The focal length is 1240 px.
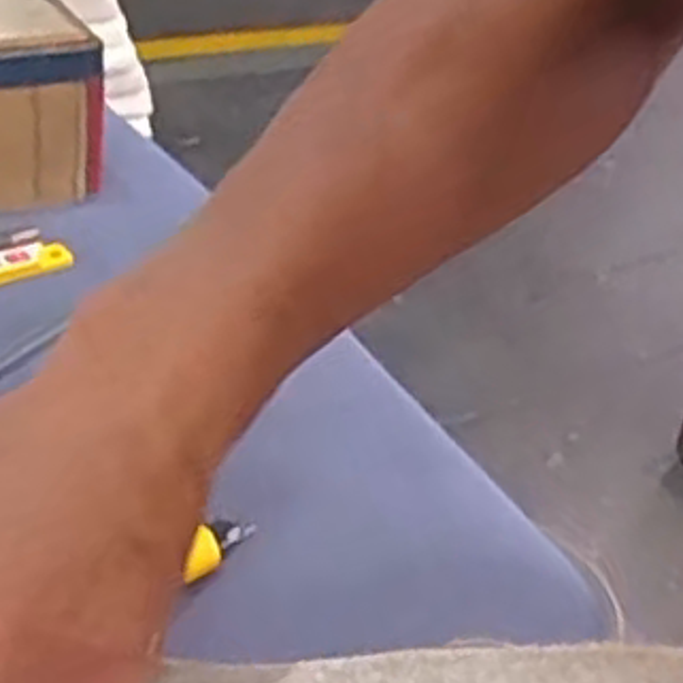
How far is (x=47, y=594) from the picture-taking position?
28.2 centimetres

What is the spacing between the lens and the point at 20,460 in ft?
0.99

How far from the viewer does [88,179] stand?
0.97 metres

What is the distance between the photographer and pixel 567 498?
201.4 cm

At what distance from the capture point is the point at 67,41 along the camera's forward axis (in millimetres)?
910

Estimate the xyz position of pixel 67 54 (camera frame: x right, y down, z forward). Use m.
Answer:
(-0.197, -0.206, 0.894)

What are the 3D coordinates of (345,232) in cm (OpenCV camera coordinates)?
(0.1, -2.9, 33.8)

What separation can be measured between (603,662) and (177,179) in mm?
714

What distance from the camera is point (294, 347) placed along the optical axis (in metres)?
0.34

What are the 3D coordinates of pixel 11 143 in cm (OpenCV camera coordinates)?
(-24.5, -14.6, 92.3)

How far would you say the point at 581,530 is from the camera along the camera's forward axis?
1979 millimetres

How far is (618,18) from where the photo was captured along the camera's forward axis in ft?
1.24

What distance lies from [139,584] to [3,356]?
52.1cm

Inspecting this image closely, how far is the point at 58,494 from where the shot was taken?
0.29 meters
